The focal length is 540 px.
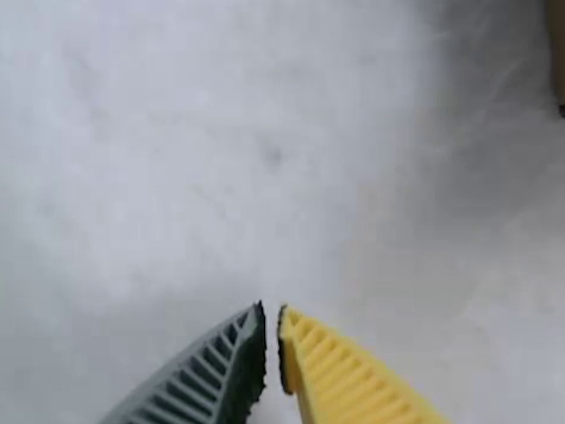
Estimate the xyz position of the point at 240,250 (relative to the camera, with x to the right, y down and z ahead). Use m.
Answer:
(-0.012, 0.011, 0.154)

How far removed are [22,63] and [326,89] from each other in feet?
0.307

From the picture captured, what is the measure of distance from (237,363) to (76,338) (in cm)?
6.5

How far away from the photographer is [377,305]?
148 millimetres

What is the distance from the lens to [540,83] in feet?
0.511

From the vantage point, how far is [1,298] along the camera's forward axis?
0.512 feet

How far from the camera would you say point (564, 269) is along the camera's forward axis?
146 millimetres

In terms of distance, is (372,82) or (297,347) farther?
(372,82)

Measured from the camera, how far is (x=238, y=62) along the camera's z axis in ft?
0.538

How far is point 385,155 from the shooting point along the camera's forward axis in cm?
15.6

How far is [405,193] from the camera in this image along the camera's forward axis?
0.503ft

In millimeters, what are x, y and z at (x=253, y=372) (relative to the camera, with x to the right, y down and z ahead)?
(-6, 35, 117)

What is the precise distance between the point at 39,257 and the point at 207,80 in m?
0.071

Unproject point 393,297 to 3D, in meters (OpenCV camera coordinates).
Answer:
(0.031, 0.024, 0.148)

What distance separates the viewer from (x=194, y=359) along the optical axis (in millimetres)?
109

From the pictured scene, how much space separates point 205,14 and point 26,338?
108 millimetres

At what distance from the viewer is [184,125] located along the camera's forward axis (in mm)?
162

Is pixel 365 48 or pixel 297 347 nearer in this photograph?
pixel 297 347

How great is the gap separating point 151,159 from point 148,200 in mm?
13

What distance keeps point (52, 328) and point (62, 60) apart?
0.080 meters
